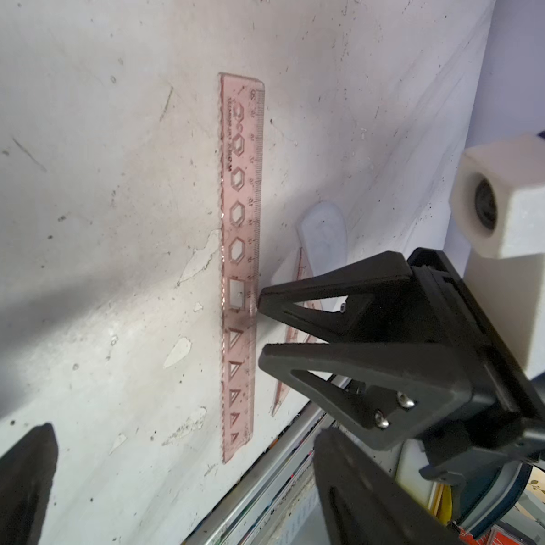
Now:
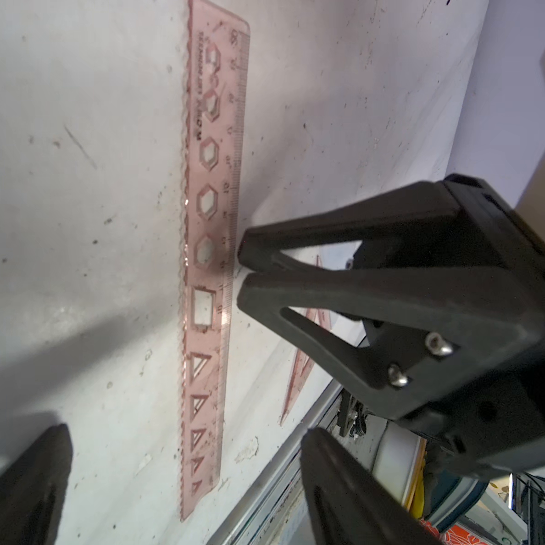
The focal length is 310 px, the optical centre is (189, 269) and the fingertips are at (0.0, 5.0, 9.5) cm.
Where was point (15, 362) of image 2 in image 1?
out of view
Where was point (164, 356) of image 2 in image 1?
[131, 342]
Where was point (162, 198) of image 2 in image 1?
[116, 196]
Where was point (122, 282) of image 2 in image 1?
[81, 272]
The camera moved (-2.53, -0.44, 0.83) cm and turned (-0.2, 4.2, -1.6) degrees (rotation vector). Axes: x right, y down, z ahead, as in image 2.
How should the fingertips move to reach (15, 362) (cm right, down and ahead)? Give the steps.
Match in image 1: out of view, so can't triangulate
Estimated depth ~ 8.1 cm
Right of the camera = (x - centre x) * depth / focal length = (15 - 189) * 8.1 / 310 = -4.5 cm
Down from the camera = (y - centre y) * depth / focal length = (362 - 269) * 8.1 / 310 = 2.4 cm
Offset = (right, down, depth) - fingertips = (-4.5, 2.4, 8.1) - (0.0, 5.0, 9.5) = (-4.5, -2.6, -1.4) cm
Would the fingertips close on that exact spot? no
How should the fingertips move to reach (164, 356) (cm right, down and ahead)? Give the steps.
Match in image 1: (131, 342)
Lens distortion: small
Without the rotation = (131, 342) rotated by (0.2, -4.2, 1.6) degrees = (105, 340)
Disparity in x = 105 - 164 = -59 px
Pixels from centre = 105 - 189 = -84 px
Depth = (focal length * move right - pixels from centre * move ahead) / disparity = (310 * (-2.53) - (-84) * 0.83) / (-59) = (-784.3 - (-69.72)) / (-59) = -714.58 / (-59) = 12.1 cm
Right of the camera ~ -1.0 cm
Down from the camera ~ 3.2 cm
Offset = (right, down, depth) - fingertips = (-1.0, 3.2, 12.1) - (0.0, 5.0, 9.5) = (-1.0, -1.8, 2.6) cm
Would the fingertips close on that exact spot? no
